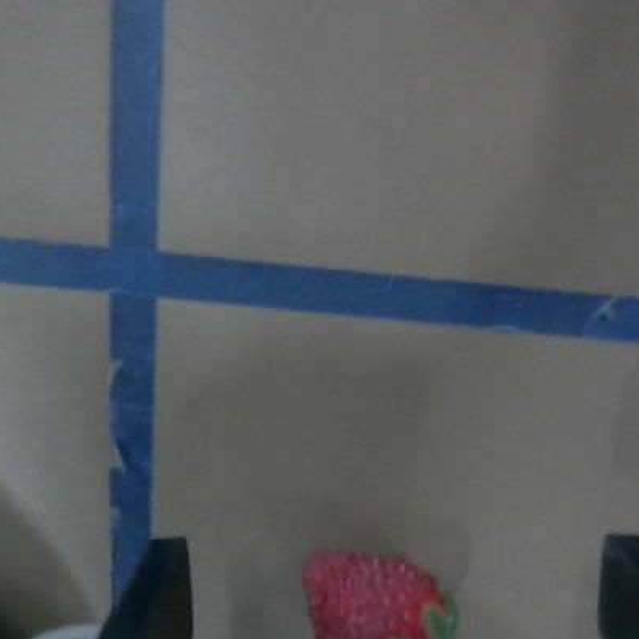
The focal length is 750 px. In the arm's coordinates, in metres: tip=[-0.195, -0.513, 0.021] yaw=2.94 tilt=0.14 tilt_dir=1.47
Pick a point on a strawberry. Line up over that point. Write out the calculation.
Strawberry: pixel (382, 618)
Where the gripper would land: (389, 519)
Error right in the picture ≈ -0.002 m
Error up in the picture ≈ -0.015 m
Picture right, in the arm's axes = (cos(yaw), sin(yaw)) = (cos(2.94), sin(2.94)) = (-0.980, 0.200)
Picture up, in the arm's axes = (-sin(yaw), cos(yaw)) = (-0.200, -0.980)
Move = error right × picture right + error up × picture up = -0.002 × (-0.980, 0.200) + (-0.015) × (-0.200, -0.980) = (0.005, 0.014) m
Target = tip + move = (-0.195, -0.513) + (0.005, 0.014) = (-0.190, -0.499) m
Distance to move = √(0.005² + 0.014²) = 0.015 m
Lined up before moving (within 0.02 m)? 0.015 < 0.02, so yes
